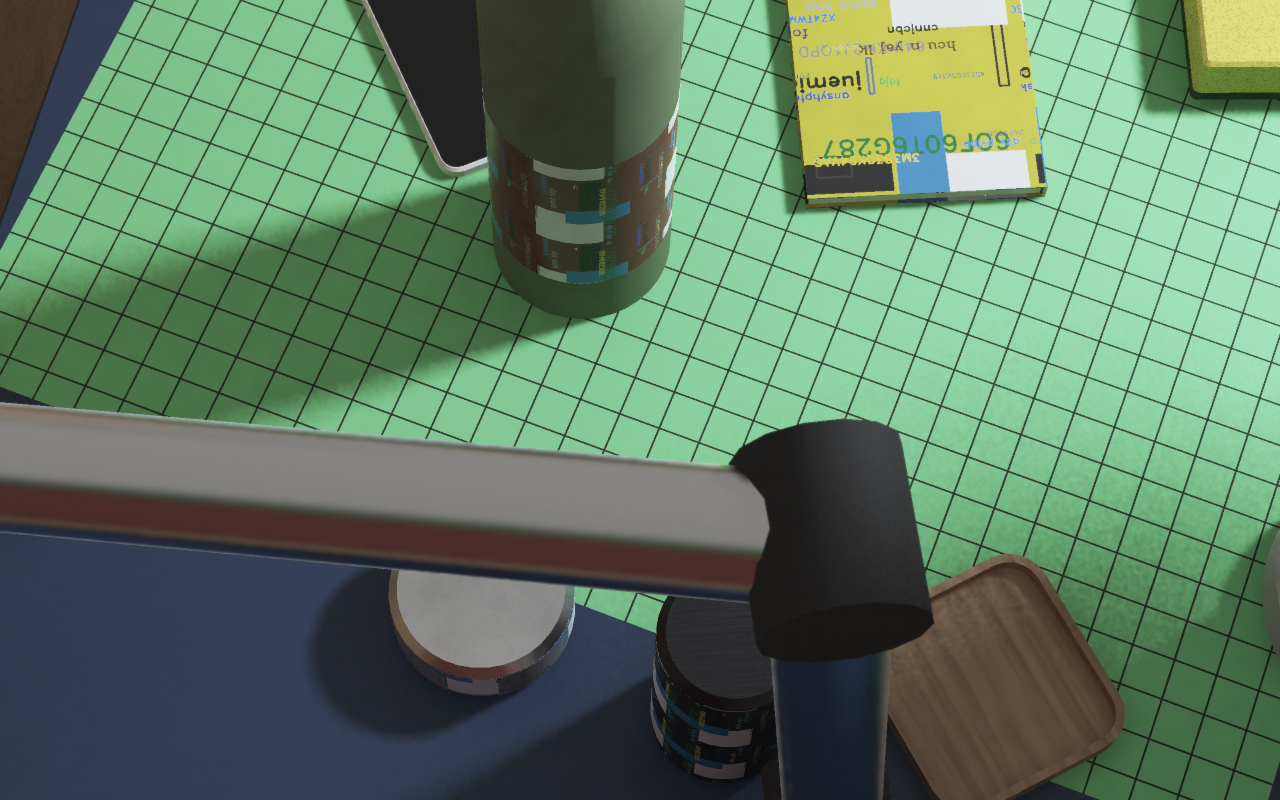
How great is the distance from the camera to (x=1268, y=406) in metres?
1.320

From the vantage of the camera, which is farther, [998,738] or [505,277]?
[505,277]

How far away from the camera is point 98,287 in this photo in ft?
4.377

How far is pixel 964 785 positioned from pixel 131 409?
1.423ft

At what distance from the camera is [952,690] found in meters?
1.257

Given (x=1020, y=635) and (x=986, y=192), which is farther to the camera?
(x=986, y=192)

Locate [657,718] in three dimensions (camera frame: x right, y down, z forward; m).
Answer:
(0.008, 0.142, 1.214)

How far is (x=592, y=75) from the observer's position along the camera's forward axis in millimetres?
1117

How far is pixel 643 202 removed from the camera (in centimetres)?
124.1

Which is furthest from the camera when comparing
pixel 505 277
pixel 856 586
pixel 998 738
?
pixel 505 277

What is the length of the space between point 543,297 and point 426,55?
15.2 centimetres

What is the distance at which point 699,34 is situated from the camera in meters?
1.396

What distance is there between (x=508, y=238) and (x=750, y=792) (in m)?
0.283

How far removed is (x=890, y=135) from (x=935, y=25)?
0.226 feet

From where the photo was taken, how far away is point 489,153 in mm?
1237

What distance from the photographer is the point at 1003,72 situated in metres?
1.378

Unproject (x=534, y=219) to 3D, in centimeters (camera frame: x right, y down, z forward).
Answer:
(-4.8, -8.3, 124.5)

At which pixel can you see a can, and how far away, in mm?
(712, 690), 1132 mm
